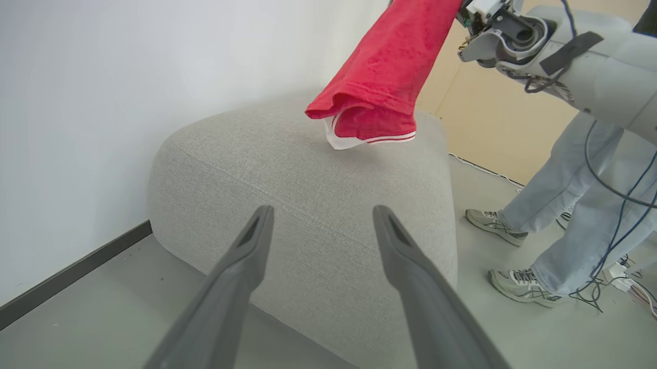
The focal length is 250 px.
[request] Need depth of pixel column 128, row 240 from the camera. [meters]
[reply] The depth is 0.579 meters.
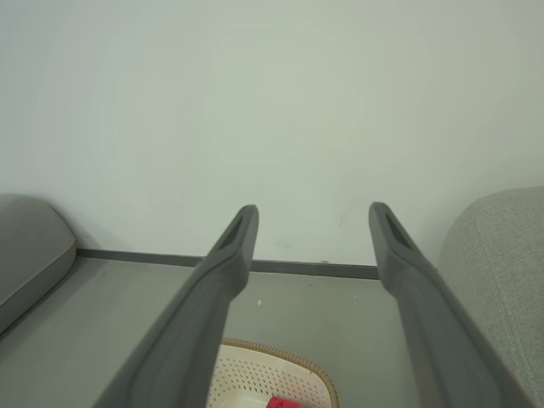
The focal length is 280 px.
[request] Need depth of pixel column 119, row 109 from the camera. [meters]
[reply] The depth is 0.699 meters.
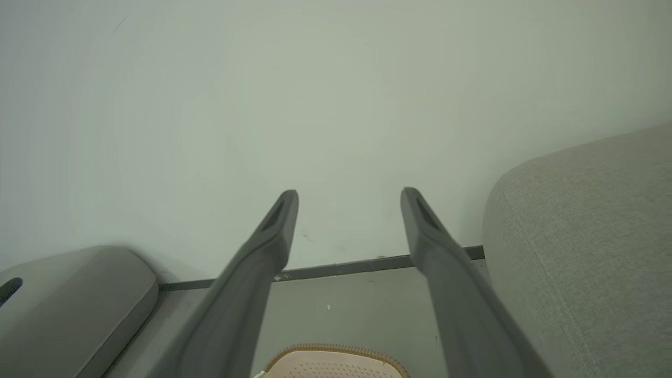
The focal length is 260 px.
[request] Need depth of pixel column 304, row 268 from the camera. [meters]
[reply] The depth is 0.863 meters.
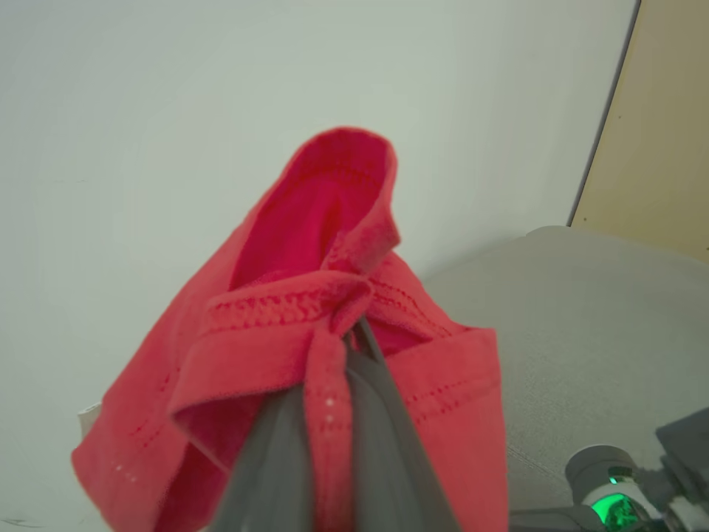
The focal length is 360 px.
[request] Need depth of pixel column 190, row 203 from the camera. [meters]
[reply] The depth is 0.459 meters.
